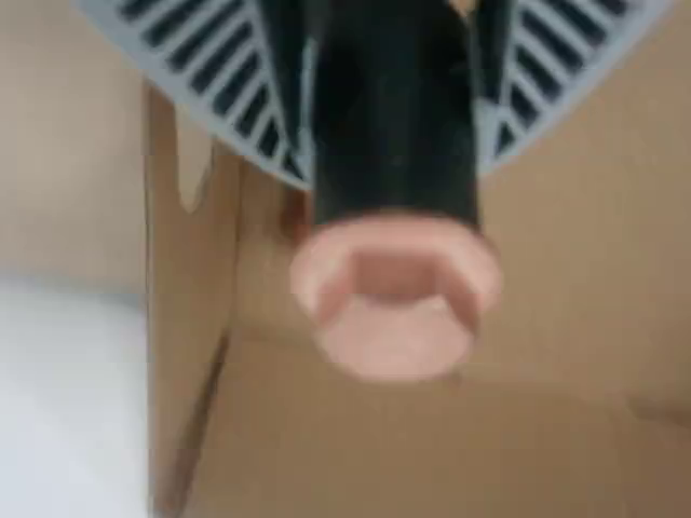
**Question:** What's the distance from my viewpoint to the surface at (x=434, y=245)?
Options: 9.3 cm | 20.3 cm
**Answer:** 9.3 cm

